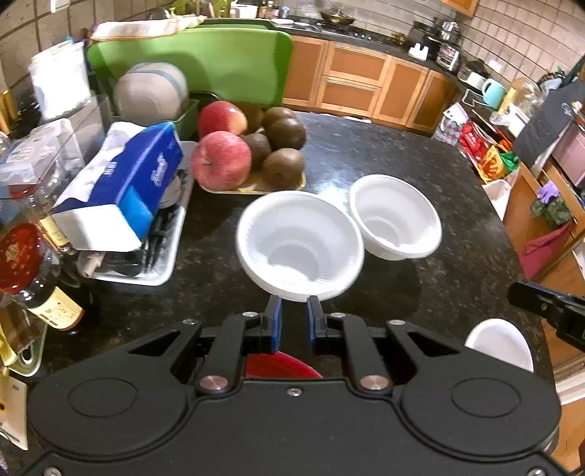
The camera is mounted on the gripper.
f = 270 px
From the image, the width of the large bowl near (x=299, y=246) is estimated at 14 cm.
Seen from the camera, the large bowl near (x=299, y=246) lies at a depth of 35 cm.
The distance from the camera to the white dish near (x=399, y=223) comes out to 39 cm.
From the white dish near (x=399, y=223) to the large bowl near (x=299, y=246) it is 16 cm.
